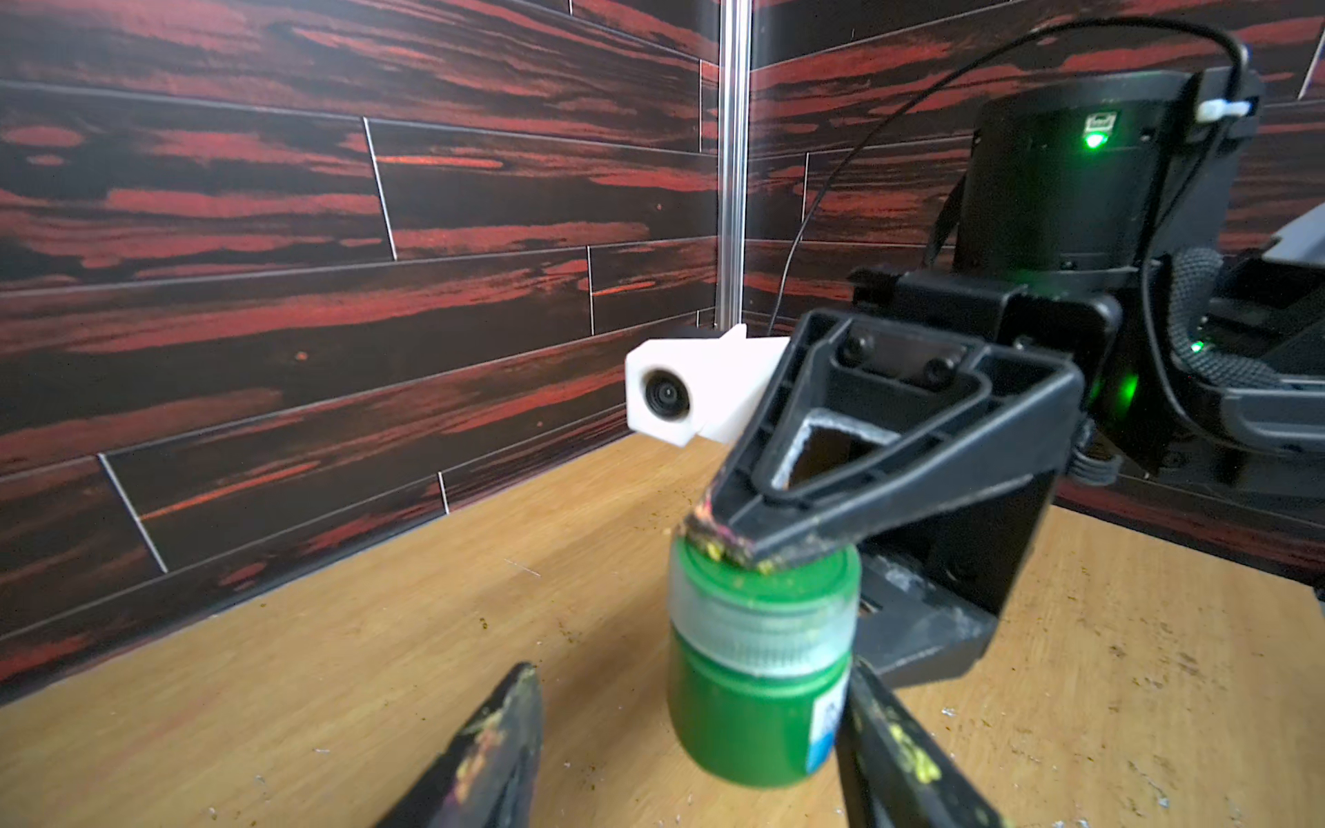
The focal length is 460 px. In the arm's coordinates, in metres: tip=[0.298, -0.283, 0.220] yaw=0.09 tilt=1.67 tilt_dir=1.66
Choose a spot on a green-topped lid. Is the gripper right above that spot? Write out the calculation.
Green-topped lid: pixel (760, 594)
Spot straight below the gripper: (678, 680)
Error right in the image ≈ 0.014 m
Error up in the image ≈ -0.010 m (measured in the arm's xy plane; from this camera angle, the point appears above the landing spot)
Image right, in the arm's axes = (cos(yaw), sin(yaw)) = (cos(0.09), sin(0.09)) = (0.996, 0.090)
Image up, in the arm's axes = (-sin(yaw), cos(yaw)) = (-0.090, 0.996)
Move = error right * image right + error up * image up = 0.014 * (0.996, 0.090) + (-0.010) * (-0.090, 0.996) = (0.015, -0.009) m
Target = tip + move = (0.298, -0.283) + (0.015, -0.009) = (0.313, -0.292) m
Distance to move = sqrt(0.015^2 + (-0.009)^2) = 0.017 m
Lined up (within 0.02 m)? 0.017 < 0.02, so yes
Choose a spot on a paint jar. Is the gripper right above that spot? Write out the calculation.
Paint jar: pixel (753, 702)
Spot straight below the gripper: (678, 680)
Error right in the image ≈ 0.013 m
Error up in the image ≈ -0.014 m
Image right, in the arm's axes = (cos(yaw), sin(yaw)) = (cos(0.09), sin(0.09)) = (0.996, 0.090)
Image up, in the arm's axes = (-sin(yaw), cos(yaw)) = (-0.090, 0.996)
Move = error right * image right + error up * image up = 0.013 * (0.996, 0.090) + (-0.014) * (-0.090, 0.996) = (0.014, -0.013) m
Target = tip + move = (0.298, -0.283) + (0.014, -0.013) = (0.312, -0.296) m
Distance to move = sqrt(0.014^2 + (-0.013)^2) = 0.019 m
Lined up (within 0.02 m)? 0.019 < 0.02, so yes
